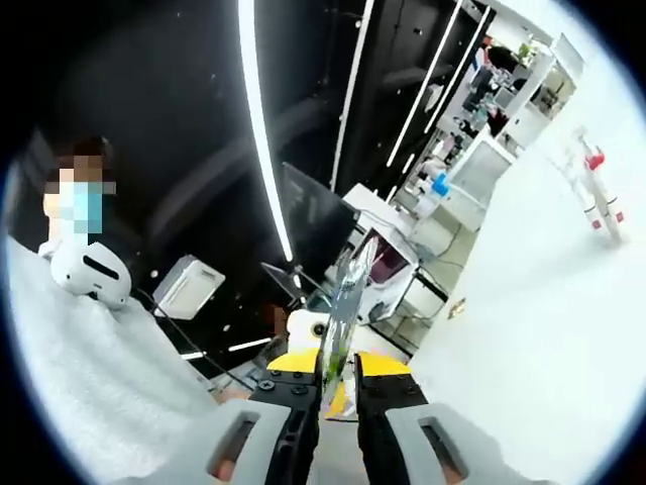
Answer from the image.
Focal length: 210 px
1. Estimate how far from the lens point (486, 217) is. Answer in m.
0.76 meters
2. Distance, point (199, 123) to point (196, 355)? Answer in m.
4.34 meters
3. Report the depth value at point (416, 226). Answer in m.
3.66 meters
